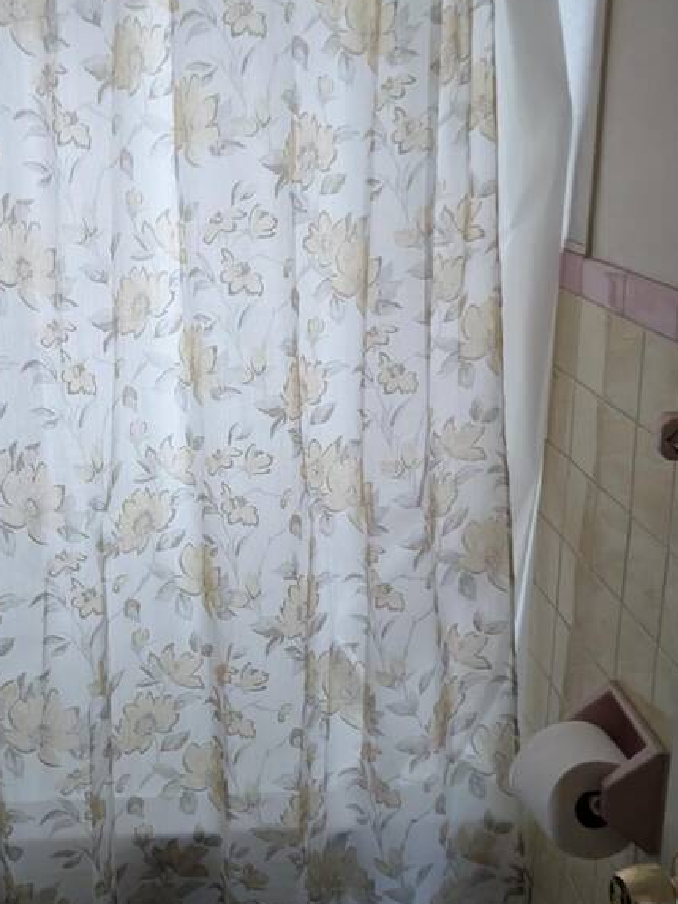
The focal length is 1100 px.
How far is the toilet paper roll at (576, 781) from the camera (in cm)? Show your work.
Opposite edges: (577, 719), (577, 859)
Physical size ≈ 16.5 cm
Apparent size = 859 − 719 = 140 px
Distance from the camera = focal length × physical size / apparent size = 1100 × 16.5 / 140 = 129.6 cm
